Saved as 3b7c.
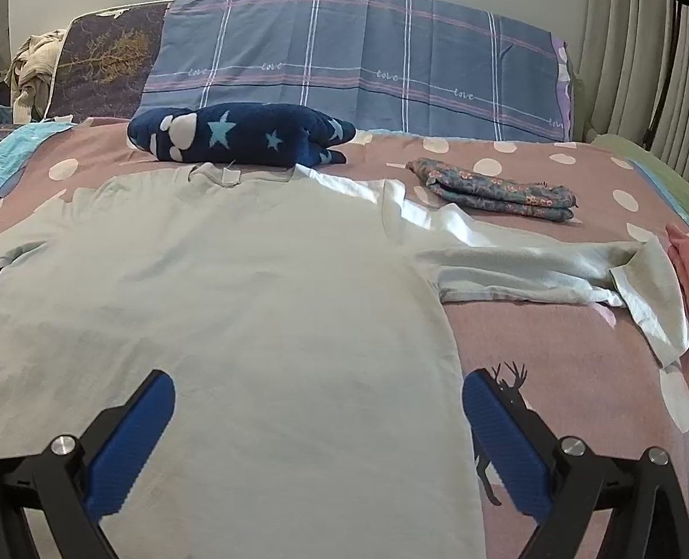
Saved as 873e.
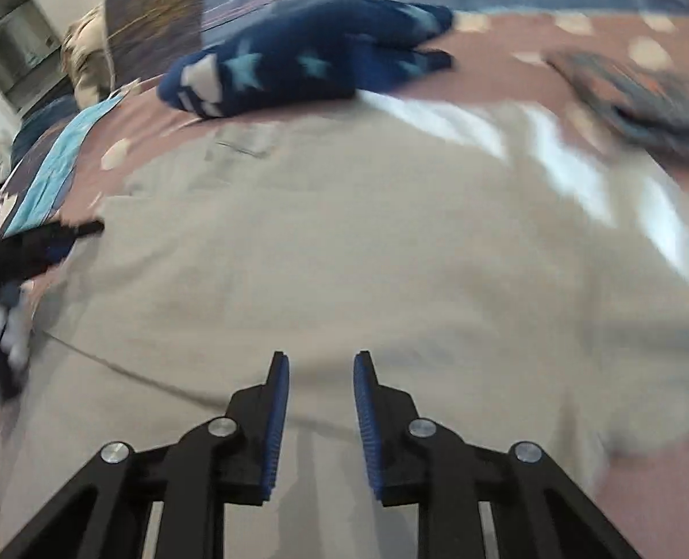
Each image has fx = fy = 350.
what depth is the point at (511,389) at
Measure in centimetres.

12.2 cm.

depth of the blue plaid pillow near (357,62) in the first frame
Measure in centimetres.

95.4 cm.

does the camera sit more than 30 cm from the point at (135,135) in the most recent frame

Yes.

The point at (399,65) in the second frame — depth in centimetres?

27.5 cm.

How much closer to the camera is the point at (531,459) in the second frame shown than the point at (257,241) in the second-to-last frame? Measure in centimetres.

27.6 cm.

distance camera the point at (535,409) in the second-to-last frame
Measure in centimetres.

22.1 cm.

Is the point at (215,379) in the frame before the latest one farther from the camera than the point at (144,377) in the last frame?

Yes.

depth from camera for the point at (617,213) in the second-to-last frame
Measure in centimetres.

52.1 cm.

